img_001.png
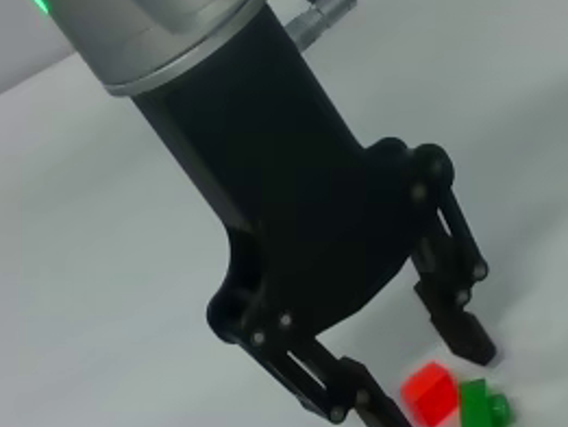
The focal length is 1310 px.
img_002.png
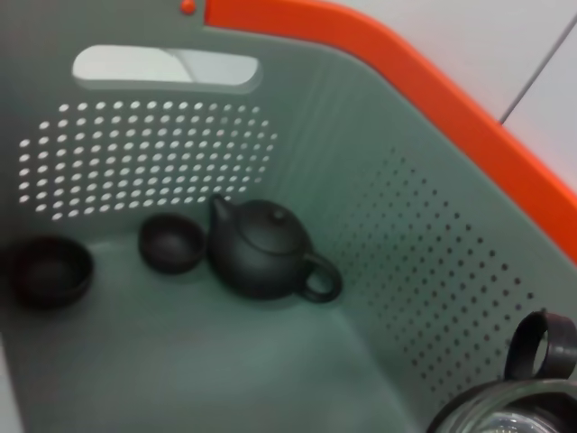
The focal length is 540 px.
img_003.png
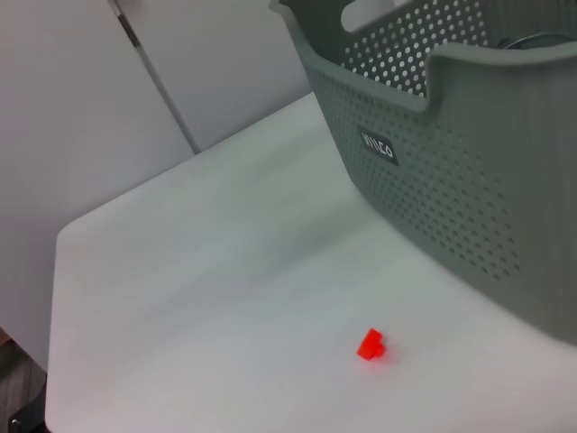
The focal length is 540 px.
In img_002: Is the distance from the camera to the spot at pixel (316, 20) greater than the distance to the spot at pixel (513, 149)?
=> yep
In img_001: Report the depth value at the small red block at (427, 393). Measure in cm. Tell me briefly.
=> 43.0cm.
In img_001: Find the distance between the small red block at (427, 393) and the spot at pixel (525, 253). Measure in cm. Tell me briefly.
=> That's roughly 7.8cm.
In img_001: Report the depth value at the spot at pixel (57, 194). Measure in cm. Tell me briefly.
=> Roughly 67.3cm.
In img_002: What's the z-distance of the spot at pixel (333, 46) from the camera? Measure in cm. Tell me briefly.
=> Around 36.8cm.
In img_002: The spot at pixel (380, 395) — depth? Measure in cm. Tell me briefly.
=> Somewhere near 38.7cm.
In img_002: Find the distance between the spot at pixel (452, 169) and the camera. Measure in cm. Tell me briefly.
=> About 33.1cm from the camera.
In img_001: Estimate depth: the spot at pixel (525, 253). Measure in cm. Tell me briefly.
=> I'd estimate 47.9cm.
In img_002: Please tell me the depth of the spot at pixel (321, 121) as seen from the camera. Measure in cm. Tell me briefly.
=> About 40.8cm from the camera.
